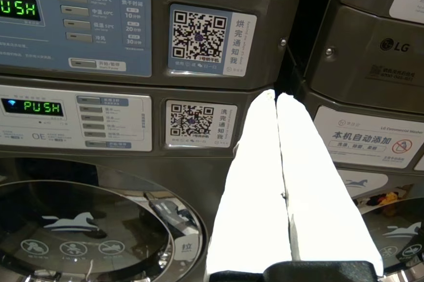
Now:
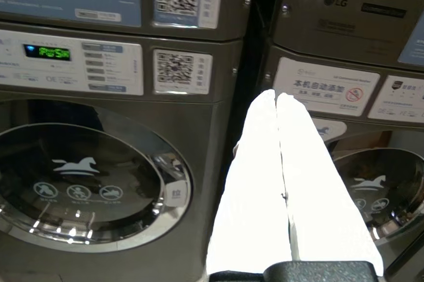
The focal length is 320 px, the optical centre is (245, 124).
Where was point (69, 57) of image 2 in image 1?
[60, 112]
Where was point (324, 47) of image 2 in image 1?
[373, 97]
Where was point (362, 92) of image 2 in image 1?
[411, 144]
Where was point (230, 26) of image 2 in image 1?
[261, 73]
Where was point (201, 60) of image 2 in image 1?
[223, 112]
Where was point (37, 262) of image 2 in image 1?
out of view
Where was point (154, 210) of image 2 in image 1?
[161, 262]
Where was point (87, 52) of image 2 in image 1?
[83, 106]
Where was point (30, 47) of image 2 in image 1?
[11, 102]
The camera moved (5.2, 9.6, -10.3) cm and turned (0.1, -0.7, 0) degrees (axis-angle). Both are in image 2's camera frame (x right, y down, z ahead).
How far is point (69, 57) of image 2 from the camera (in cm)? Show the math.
In image 1: (60, 112)
Lens distortion: small
Without the rotation = (60, 112) rotated by (-0.1, 0.7, 0) degrees = (65, 113)
Shift in y = 113 - 57 = 56 px
Pixels from centre = 113 - 124 = -11 px
Depth = (focal length · move down - pixels from centre · move ahead) / shift = (320 · 9.6 - (-11) · (-10.3)) / 56 = (3072 - 113.3) / 56 = 2958.7 / 56 = 52.8 cm
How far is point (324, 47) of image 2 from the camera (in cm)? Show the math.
In image 1: (373, 97)
Lens distortion: small
Without the rotation = (373, 97) rotated by (-0.1, 0.7, 0) degrees = (378, 97)
Shift in x = 378 - 324 = 54 px
Pixels from centre = 378 - 245 = 133 px
Depth = (focal length · move right - pixels from centre · move ahead) / shift = (320 · 5.2 - 133 · (-10.3)) / 54 = (1664 - (-1369.9)) / 54 = 3033.9 / 54 = 56.2 cm
